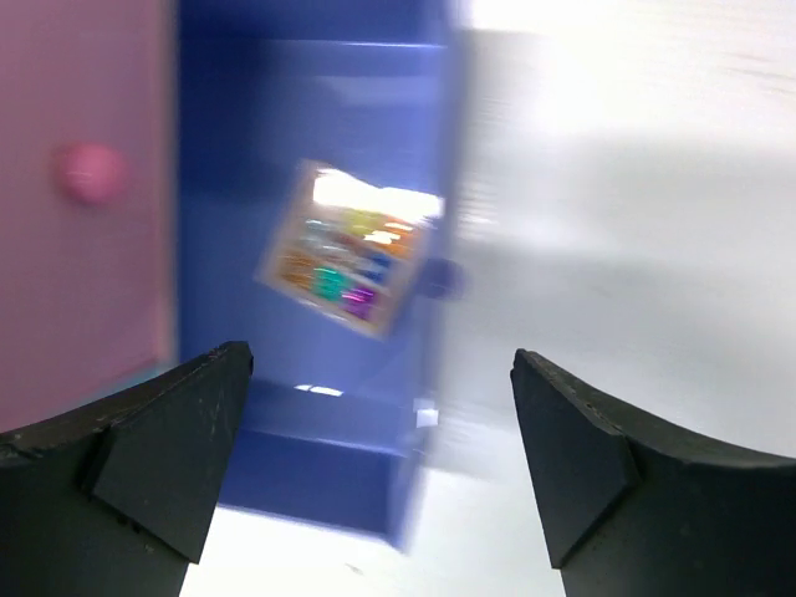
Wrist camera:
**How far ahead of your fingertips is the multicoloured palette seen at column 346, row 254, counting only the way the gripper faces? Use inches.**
approx. 4.2 inches

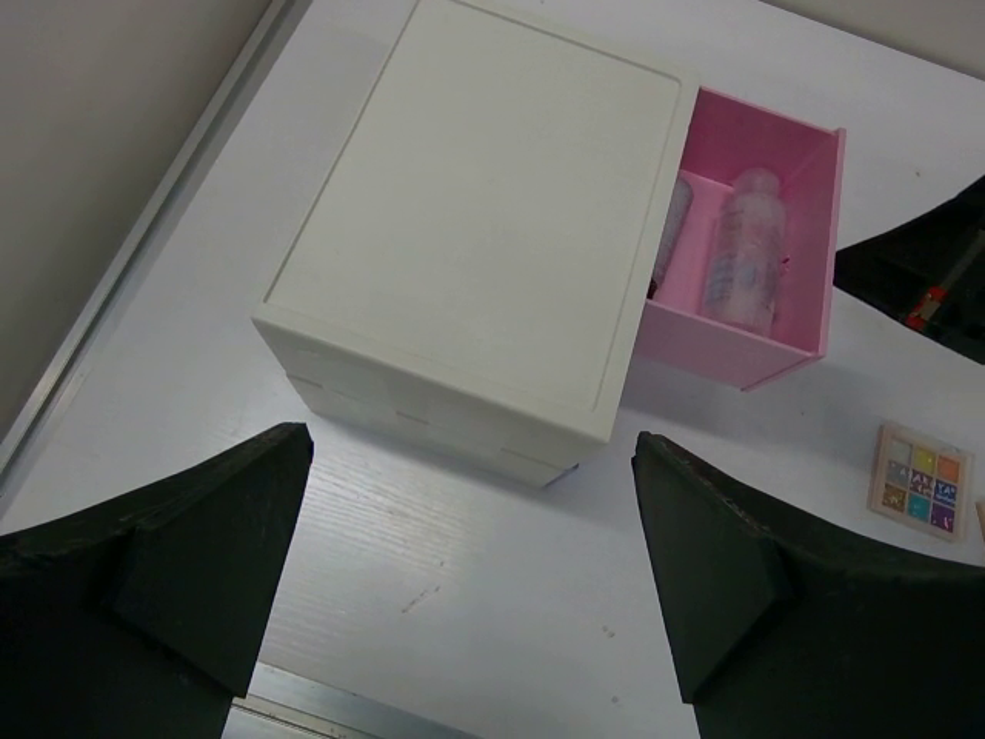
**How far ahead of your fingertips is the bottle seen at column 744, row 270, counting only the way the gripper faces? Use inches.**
approx. 7.6 inches

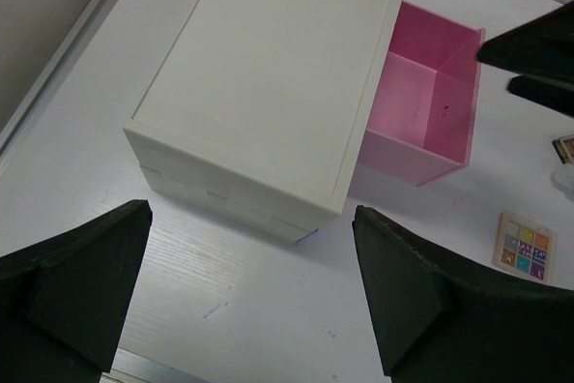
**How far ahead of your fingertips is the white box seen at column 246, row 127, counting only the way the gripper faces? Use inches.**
approx. 4.8 inches

